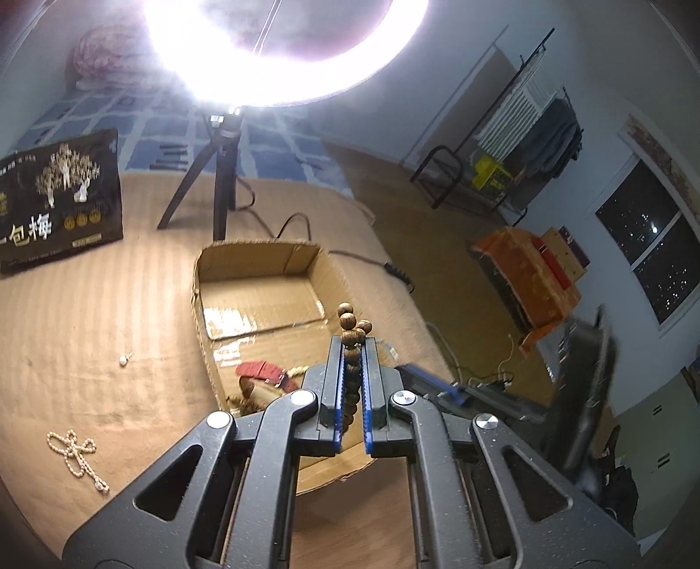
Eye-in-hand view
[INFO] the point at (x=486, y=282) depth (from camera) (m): 1.51
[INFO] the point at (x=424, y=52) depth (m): 1.26
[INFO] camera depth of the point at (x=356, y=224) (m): 0.56
